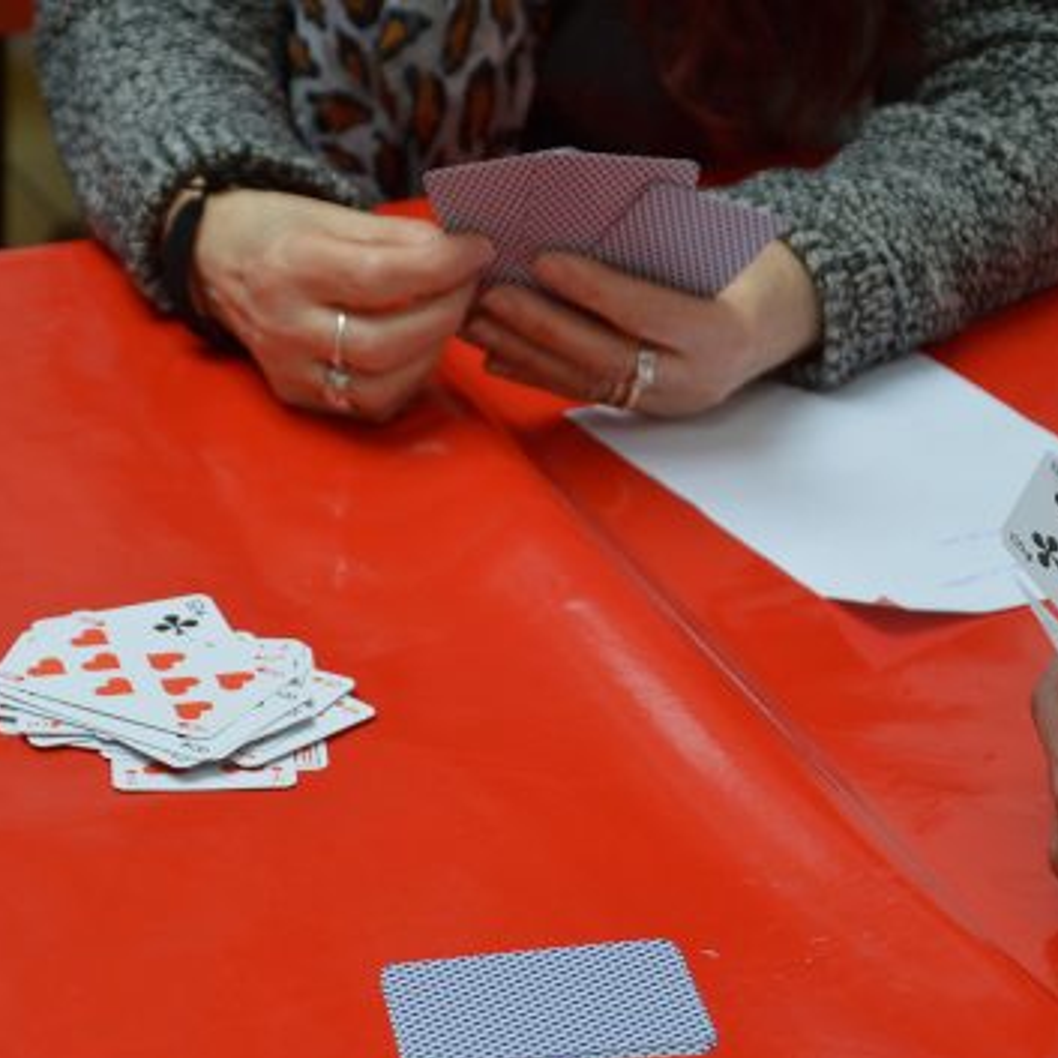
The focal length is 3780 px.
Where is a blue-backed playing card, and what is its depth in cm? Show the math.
Location: (546, 1008)
Edges: (388, 1014), (699, 1002)
Size in pixels = √((699 − 388)² + (1014 − 1002)²) = 311 px
Real size ≈ 8.4 cm
Depth = focal length × real size ÷ size in pixels = 3780 × 8.4 ÷ 311 = 102.1 cm
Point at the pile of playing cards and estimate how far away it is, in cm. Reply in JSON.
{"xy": [172, 696], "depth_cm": 113.2}
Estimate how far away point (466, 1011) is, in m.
1.010
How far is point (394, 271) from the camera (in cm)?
129.4
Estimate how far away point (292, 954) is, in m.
1.029
